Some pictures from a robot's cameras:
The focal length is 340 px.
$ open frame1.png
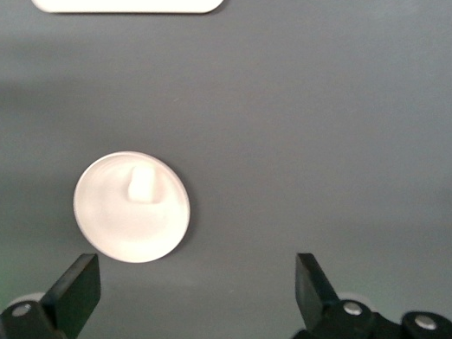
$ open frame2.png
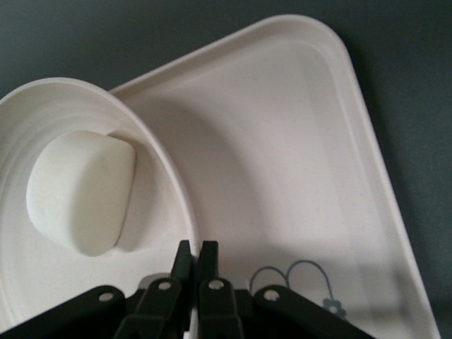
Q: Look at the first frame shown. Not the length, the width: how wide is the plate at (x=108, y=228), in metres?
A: 0.20 m
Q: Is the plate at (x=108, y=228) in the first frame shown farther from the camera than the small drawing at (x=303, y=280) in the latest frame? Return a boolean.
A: true
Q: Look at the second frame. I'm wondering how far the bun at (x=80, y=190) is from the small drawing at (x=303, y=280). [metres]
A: 0.12 m
